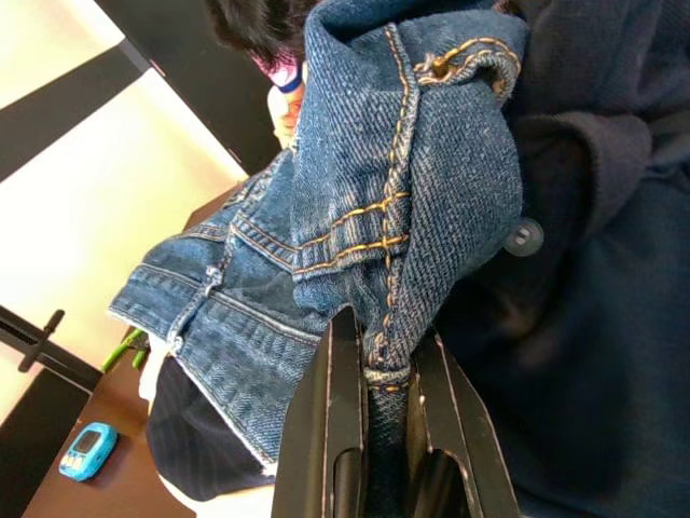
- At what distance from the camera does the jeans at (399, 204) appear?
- About 0.082 meters
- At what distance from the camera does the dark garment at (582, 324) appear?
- About 0.091 meters
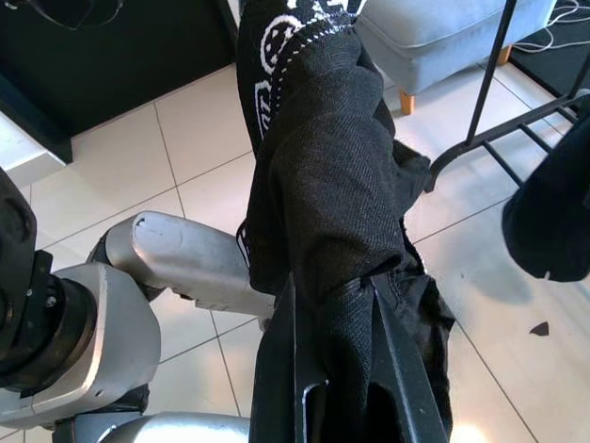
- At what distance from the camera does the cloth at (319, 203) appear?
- About 0.077 meters
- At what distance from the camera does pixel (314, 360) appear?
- About 0.067 meters
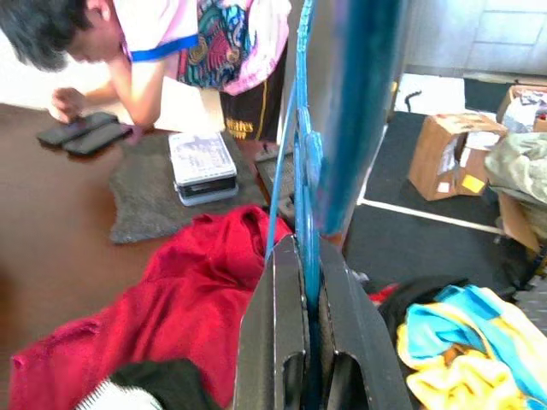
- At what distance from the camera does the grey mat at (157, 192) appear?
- About 0.536 meters
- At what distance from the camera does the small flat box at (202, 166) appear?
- About 0.512 meters
